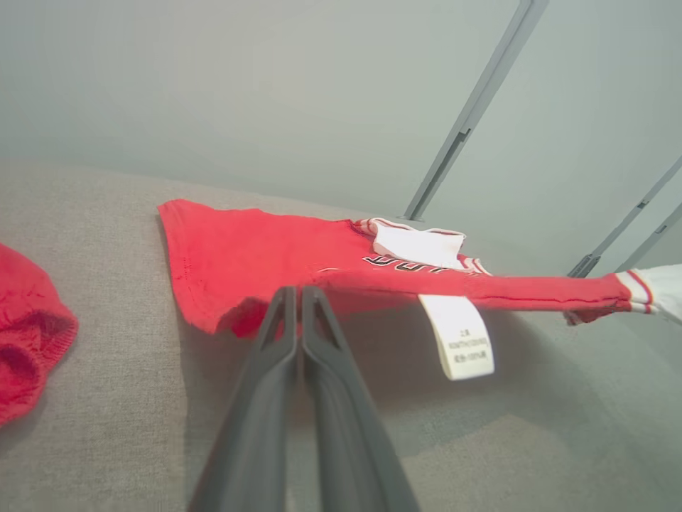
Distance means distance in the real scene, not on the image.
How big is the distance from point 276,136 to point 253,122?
0.06 meters

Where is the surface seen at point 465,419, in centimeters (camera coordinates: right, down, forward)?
(10.1, 13.3, 28.9)

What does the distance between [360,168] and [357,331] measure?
0.63 m

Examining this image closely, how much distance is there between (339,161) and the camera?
84.2 cm

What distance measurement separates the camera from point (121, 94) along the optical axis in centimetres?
59.6

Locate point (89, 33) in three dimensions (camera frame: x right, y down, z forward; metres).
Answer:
(-0.406, -0.364, 0.528)

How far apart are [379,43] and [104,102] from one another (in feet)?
1.74

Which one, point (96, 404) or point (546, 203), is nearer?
point (96, 404)

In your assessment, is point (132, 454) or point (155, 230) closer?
point (132, 454)

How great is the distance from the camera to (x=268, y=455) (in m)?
0.06

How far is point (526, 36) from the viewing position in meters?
0.79

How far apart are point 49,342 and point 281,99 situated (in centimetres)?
64.0

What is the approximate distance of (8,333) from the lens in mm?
164

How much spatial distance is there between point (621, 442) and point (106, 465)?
1.506 feet

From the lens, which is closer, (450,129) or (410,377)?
(410,377)

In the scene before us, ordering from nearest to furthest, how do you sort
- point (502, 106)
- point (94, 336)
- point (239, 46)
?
point (94, 336) → point (239, 46) → point (502, 106)

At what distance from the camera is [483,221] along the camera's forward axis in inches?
44.63

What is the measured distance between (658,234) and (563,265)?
11.45 inches

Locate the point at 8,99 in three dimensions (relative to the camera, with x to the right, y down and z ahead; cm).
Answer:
(-56.8, -27.2, 53.5)

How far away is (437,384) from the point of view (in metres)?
0.30

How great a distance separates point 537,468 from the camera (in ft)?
0.94

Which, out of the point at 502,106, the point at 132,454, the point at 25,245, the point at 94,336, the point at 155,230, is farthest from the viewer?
the point at 502,106

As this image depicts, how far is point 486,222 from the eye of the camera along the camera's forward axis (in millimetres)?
1142
